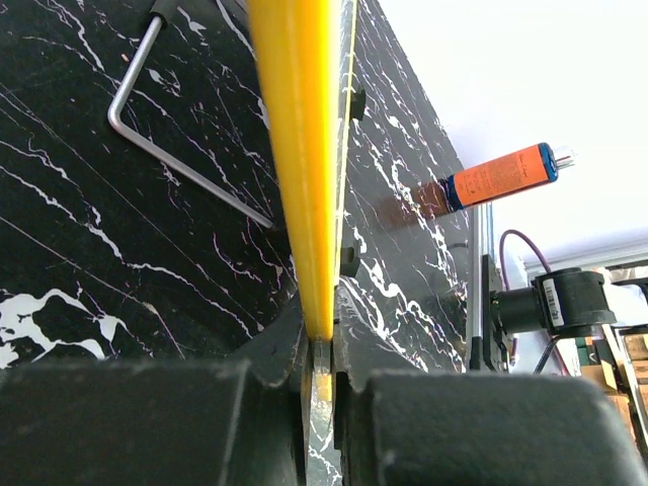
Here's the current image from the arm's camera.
Operator: Please compare the spot at pixel <354, 177> and the spot at pixel <627, 310> and say which is nearer to the camera.
Robot: spot at pixel <354, 177>
Operator: what is distance of the spot at pixel <451, 219> to the camera
(in centimetres) Digits only.
Robot: 56.1
Operator: Judging by depth only, is the spot at pixel <452, 192> nearer to the viewer than the spot at pixel <233, 19>? Yes or no?
Robot: No.
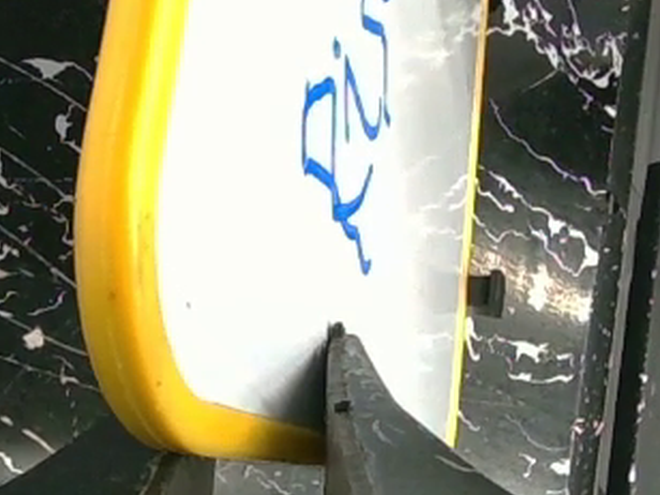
Operator: Please compare the spot at pixel <138, 219> and the spot at pixel <613, 463> and say which is nearer to the camera.
Robot: spot at pixel <138, 219>
Operator: what is distance of the spot at pixel <61, 292> to the camera
(in centimetres) Digits only.
Robot: 26.8
Operator: Judging by depth only, is the spot at pixel <581, 438> nearer to the viewer than the spot at pixel <140, 348>? Yes or no?
Robot: No.
